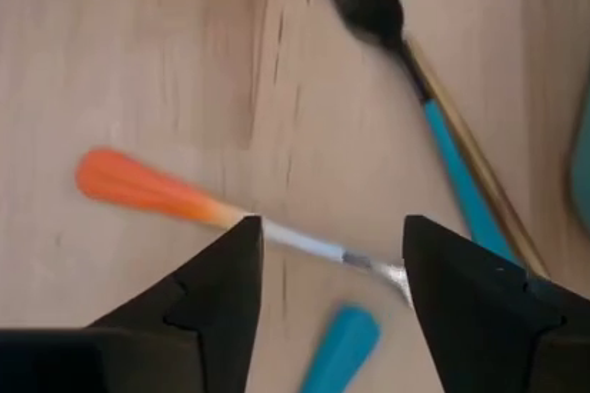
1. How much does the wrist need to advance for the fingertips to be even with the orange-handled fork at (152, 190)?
0.05 m
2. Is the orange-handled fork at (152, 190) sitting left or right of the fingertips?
Left
